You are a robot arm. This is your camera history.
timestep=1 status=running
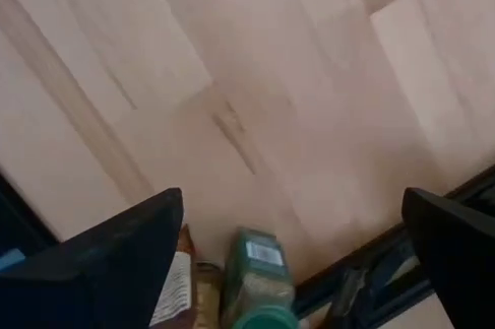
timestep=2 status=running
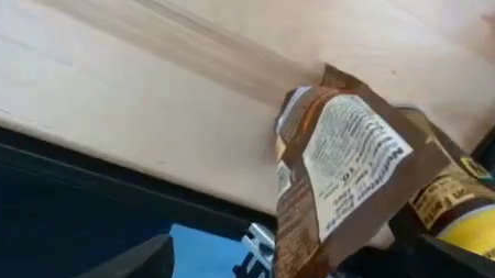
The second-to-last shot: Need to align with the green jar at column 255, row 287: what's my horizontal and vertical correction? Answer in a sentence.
Shift 2 centimetres to the left and 11 centimetres down.

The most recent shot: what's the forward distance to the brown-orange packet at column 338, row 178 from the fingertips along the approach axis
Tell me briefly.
1 centimetre or so.

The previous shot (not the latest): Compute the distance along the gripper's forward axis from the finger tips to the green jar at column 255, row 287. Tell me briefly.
About 8 centimetres, forward only.

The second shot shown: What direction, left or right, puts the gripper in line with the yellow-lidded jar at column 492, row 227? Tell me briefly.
Should be right.

